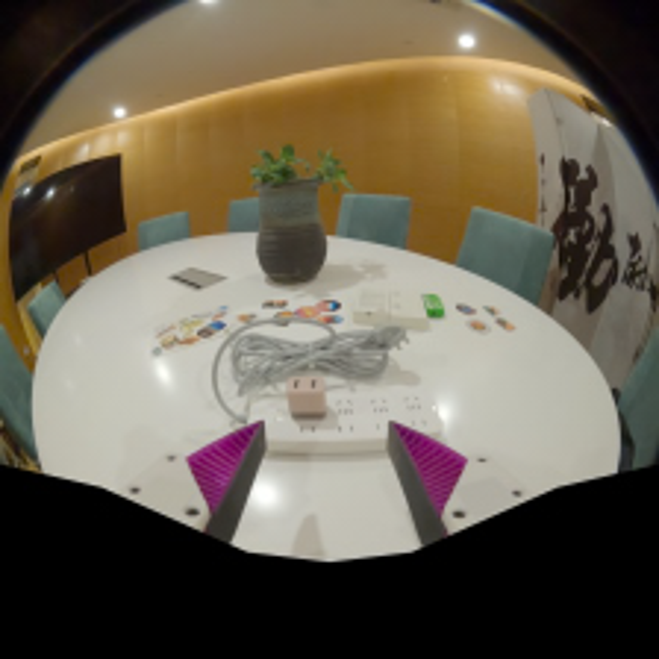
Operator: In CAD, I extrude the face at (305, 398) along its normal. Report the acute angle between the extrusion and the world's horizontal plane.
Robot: 7°
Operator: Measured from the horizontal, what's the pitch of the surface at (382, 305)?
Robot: 2°
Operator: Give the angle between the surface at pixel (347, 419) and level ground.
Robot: 1°
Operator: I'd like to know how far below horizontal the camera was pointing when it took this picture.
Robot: 32°
